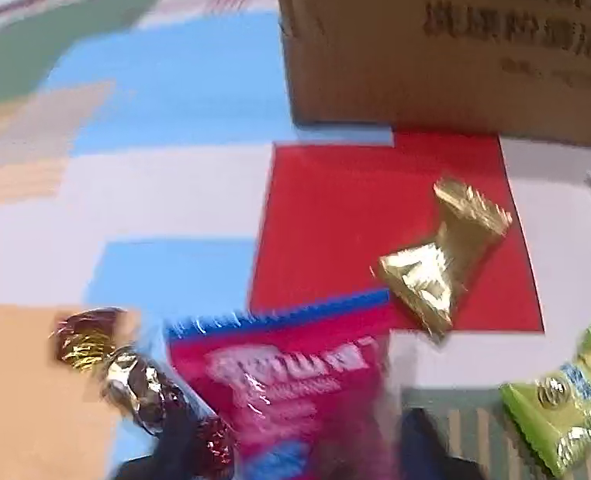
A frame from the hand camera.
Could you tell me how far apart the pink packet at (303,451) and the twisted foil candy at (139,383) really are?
0.058 m
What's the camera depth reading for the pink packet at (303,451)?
0.092 m
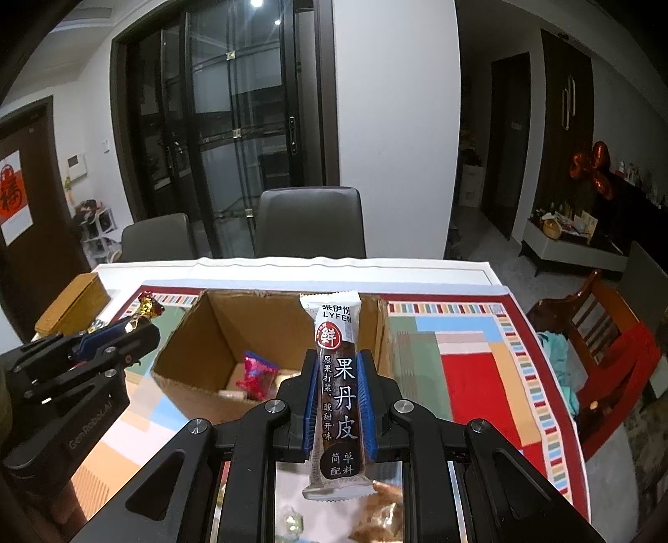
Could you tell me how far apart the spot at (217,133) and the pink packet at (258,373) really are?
1.467 m
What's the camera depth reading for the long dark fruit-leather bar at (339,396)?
0.101 m
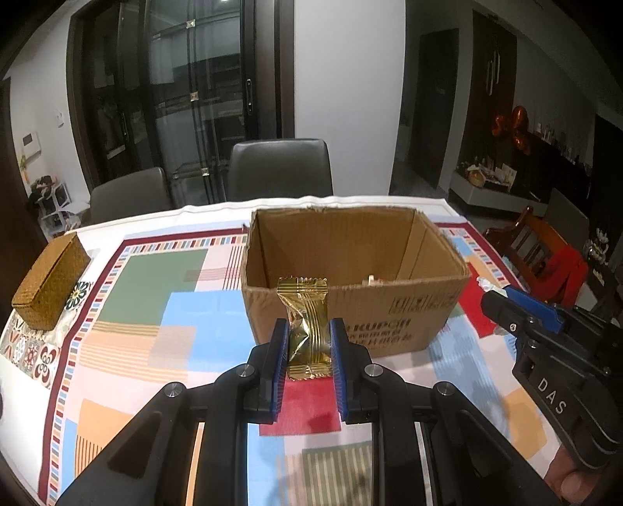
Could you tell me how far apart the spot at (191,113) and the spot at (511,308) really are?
1.583 m
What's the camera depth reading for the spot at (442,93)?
1.958 m
